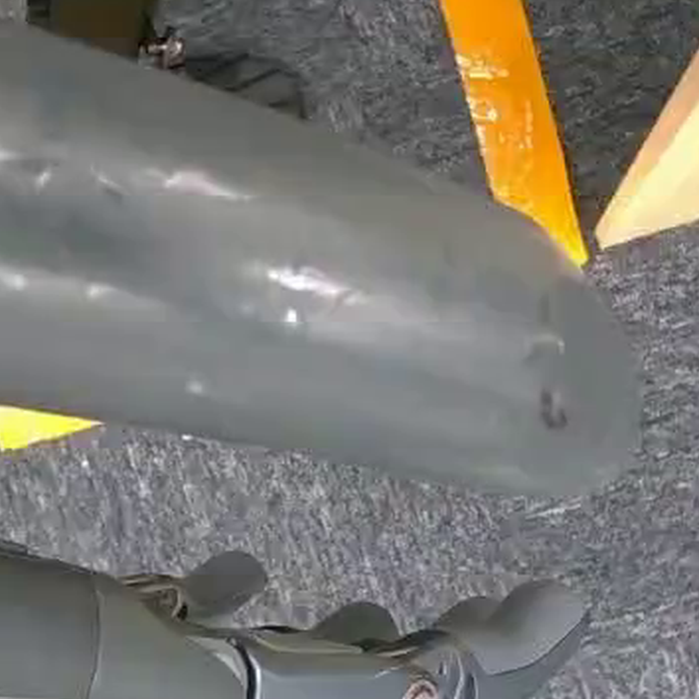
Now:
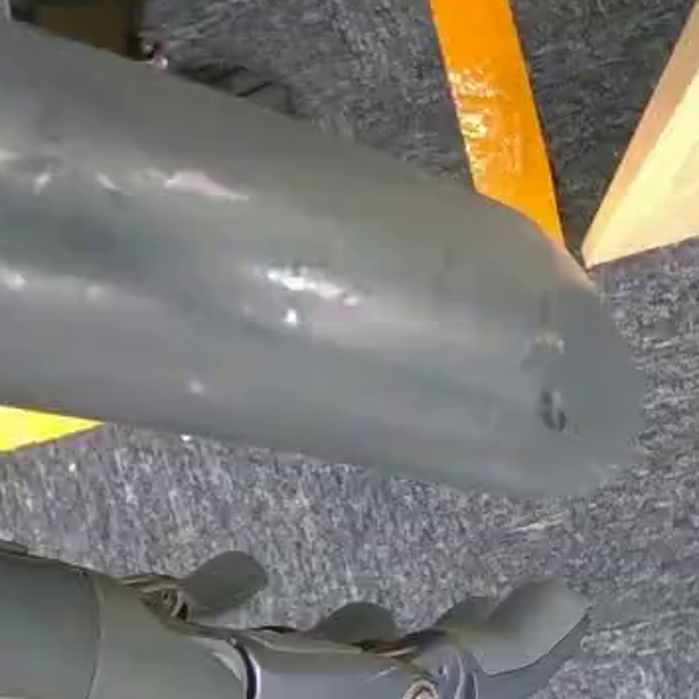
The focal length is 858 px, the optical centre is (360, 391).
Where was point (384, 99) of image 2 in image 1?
[392, 84]
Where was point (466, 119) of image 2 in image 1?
[476, 103]
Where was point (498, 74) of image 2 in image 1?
[507, 56]
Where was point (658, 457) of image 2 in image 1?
[677, 438]
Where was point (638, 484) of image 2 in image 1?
[658, 466]
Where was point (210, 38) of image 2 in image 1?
[213, 27]
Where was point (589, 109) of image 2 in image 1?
[599, 90]
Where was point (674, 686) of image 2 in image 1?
[698, 667]
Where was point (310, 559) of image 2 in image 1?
[329, 550]
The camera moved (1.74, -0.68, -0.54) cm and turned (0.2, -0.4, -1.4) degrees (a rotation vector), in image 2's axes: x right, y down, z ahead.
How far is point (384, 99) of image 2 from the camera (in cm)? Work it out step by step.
Same point in image 1: (392, 84)
Lens distortion: small
Without the rotation = (392, 84) rotated by (-0.2, 0.4, 1.4) degrees = (405, 88)
Parallax in x = 405 - 384 = 21 px
Pixels from centre = 405 - 360 = 45 px
Depth = (focal length · move right - pixels from centre · move ahead) / parallax = (858 · 1.74 - 45 · (-0.54)) / 21 = (1492.92 - (-24.3)) / 21 = 1517.22 / 21 = 72.2 cm
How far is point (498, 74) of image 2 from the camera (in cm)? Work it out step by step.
Same point in image 1: (507, 56)
Lens distortion: small
Without the rotation = (507, 56) rotated by (-0.2, 0.4, 1.4) degrees = (521, 63)
Parallax in x = 521 - 498 = 23 px
Pixels from centre = 521 - 360 = 161 px
Depth = (focal length · move right - pixels from centre · move ahead) / parallax = (858 · 1.74 - 161 · (-0.54)) / 23 = (1492.92 - (-86.94)) / 23 = 1579.86 / 23 = 68.7 cm
